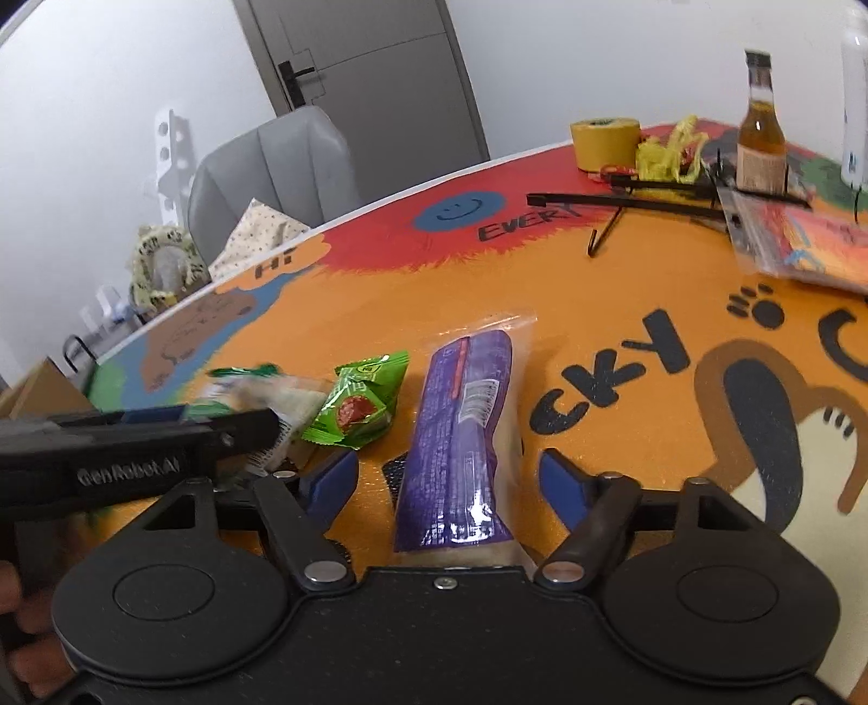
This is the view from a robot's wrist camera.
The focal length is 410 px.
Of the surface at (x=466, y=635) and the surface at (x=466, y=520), the surface at (x=466, y=635) is higher.
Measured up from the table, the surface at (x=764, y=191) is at sixteen millimetres.
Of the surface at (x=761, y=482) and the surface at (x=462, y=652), the surface at (x=761, y=482) is lower.
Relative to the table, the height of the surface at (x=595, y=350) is zero millimetres.
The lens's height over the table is one hundred fifty-four millimetres.
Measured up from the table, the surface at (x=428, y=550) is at forty-one millimetres.
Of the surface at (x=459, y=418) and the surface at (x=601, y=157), the surface at (x=601, y=157) is lower.
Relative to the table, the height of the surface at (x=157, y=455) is ninety-one millimetres.
